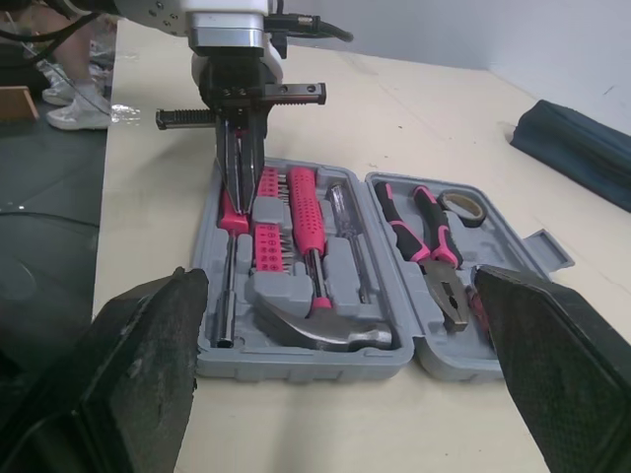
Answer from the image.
> Say whether the spot at x=373, y=273 is located less than 100 millimetres from the camera that shot this.
No
> Say whether the spot at x=36, y=298 is located less than 200 millimetres from the camera that shot this.
No
> Say whether the spot at x=369, y=331 is located less than 110 millimetres from the camera that shot this.
No
